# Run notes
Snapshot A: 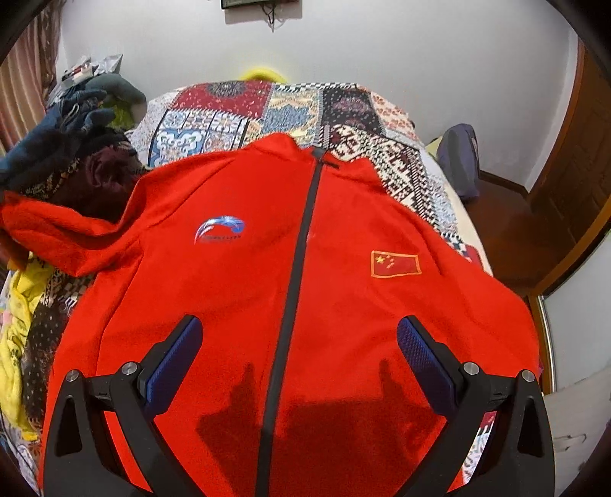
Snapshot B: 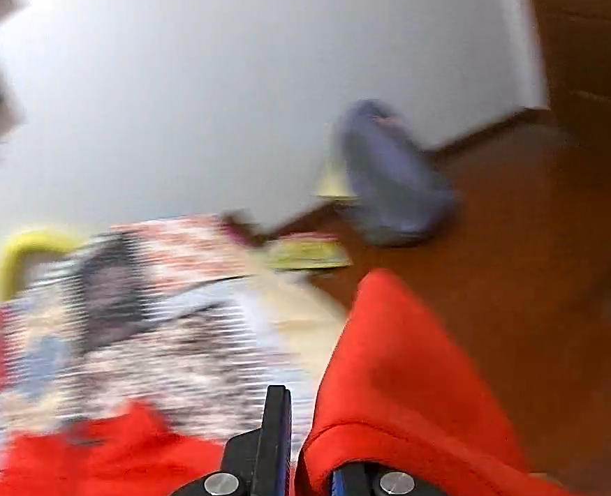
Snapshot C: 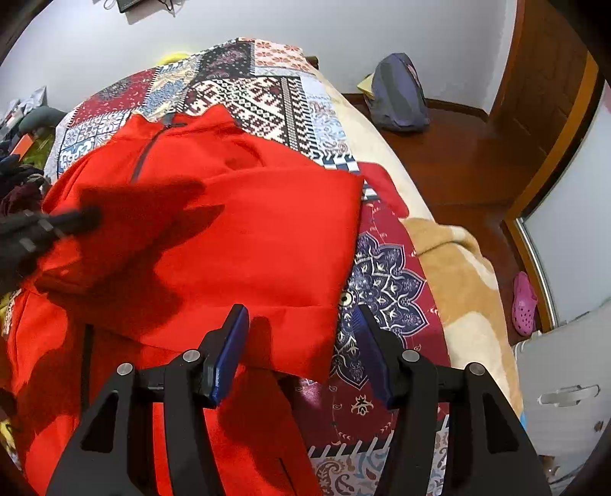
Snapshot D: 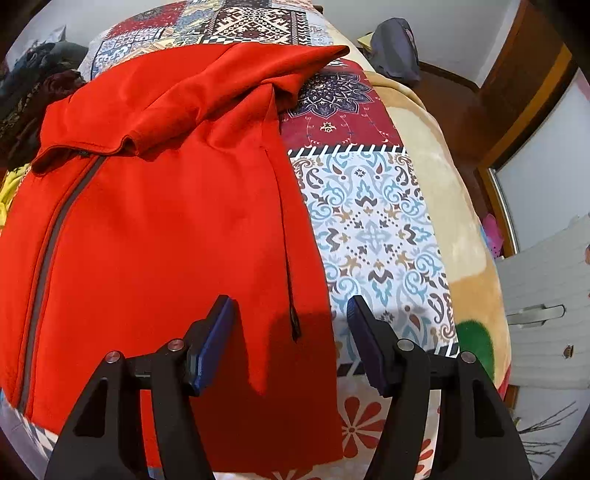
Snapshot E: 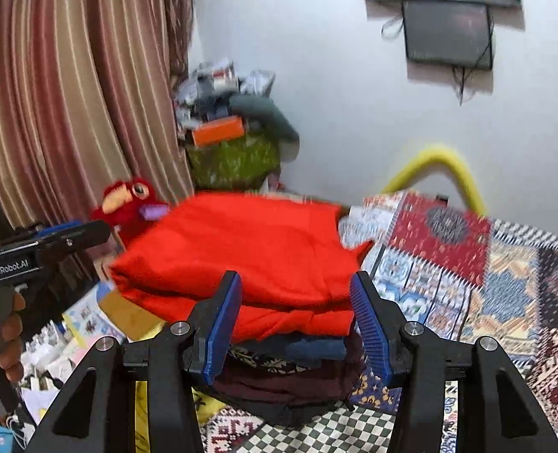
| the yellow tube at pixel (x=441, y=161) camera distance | 105.5 cm |
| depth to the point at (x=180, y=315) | 20.9 cm |
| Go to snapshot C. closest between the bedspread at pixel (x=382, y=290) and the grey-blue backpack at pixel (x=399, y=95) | The bedspread |
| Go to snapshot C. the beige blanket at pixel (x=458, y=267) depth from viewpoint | 16.9 cm |
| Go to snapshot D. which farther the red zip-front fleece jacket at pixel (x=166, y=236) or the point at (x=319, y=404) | The red zip-front fleece jacket at pixel (x=166, y=236) |
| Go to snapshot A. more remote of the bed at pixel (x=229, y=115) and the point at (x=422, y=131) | The point at (x=422, y=131) |
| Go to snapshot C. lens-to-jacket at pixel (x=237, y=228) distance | 17.3 cm |
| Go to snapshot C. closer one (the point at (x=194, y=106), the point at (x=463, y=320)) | The point at (x=463, y=320) |
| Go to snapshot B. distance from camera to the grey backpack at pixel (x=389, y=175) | 131.0 cm |
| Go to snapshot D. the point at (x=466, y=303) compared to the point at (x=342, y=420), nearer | The point at (x=342, y=420) |
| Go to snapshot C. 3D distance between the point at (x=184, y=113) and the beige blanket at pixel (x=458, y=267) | 43.1 cm |
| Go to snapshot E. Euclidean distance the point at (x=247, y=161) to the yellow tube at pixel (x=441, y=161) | 104.3 cm |
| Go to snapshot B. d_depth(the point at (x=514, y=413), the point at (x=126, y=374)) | 31.6 cm |
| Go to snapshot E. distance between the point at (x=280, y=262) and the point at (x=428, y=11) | 114.0 cm |
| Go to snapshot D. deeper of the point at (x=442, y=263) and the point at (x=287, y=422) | The point at (x=442, y=263) |
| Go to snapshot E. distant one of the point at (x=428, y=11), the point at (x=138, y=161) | The point at (x=138, y=161) |
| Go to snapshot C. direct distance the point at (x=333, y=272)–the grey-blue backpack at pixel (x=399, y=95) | 120.0 cm |
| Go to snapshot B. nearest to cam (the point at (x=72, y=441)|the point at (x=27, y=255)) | The point at (x=72, y=441) |
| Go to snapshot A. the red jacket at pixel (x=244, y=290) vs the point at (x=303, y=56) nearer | The red jacket at pixel (x=244, y=290) |
